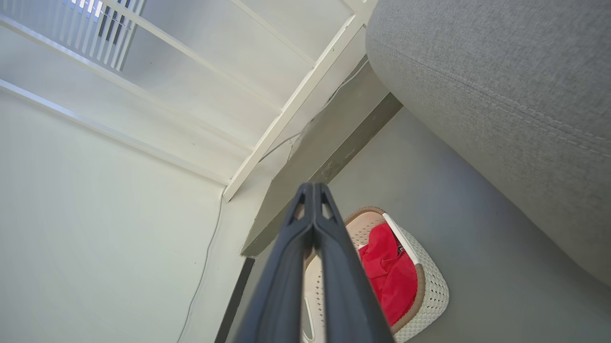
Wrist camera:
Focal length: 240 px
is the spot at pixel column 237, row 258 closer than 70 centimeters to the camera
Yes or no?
no
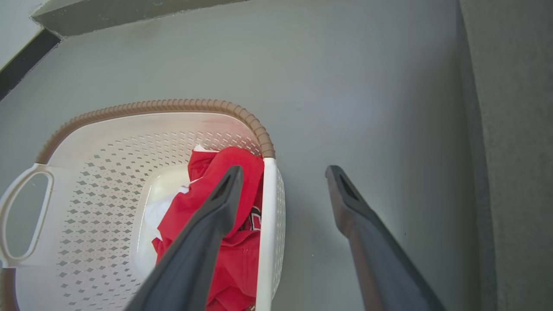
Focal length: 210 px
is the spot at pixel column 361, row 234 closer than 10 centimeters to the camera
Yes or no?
yes
